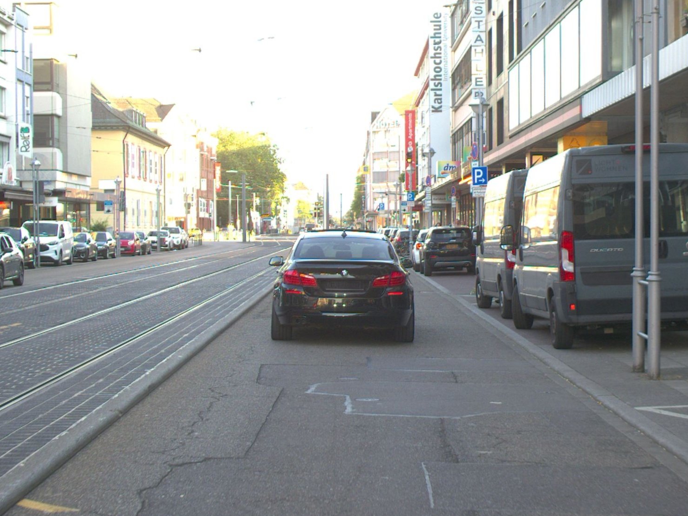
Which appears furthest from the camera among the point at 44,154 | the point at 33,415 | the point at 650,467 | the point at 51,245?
the point at 44,154

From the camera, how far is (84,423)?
11.9m

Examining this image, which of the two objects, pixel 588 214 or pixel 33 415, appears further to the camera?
pixel 588 214

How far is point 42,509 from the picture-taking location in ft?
28.3

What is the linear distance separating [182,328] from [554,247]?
5689 millimetres

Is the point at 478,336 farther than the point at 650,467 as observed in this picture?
Yes

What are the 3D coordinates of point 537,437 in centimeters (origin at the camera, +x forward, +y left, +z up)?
(1217, -147, -136)

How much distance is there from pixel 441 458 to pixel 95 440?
2352 mm

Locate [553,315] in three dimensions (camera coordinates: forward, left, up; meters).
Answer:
(21.54, -2.83, -0.78)

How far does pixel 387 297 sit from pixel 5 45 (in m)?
58.9

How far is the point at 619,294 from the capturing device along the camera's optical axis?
1896 centimetres

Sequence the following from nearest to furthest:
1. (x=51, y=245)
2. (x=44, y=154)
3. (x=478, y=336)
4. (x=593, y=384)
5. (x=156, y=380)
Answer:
(x=156, y=380) < (x=593, y=384) < (x=478, y=336) < (x=51, y=245) < (x=44, y=154)

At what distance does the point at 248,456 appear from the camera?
10822 mm

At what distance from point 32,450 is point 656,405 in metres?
6.08

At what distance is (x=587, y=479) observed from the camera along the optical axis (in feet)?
33.3

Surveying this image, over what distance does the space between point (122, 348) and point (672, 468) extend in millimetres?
9622

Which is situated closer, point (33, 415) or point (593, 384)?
point (33, 415)

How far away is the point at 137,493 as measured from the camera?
9.24 meters

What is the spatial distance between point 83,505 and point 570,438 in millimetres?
4529

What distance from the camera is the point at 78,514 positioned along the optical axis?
8.56m

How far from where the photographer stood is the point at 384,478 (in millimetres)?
10091

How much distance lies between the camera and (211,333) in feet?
71.9

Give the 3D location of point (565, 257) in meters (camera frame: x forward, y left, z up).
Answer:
(19.87, -2.77, 0.01)
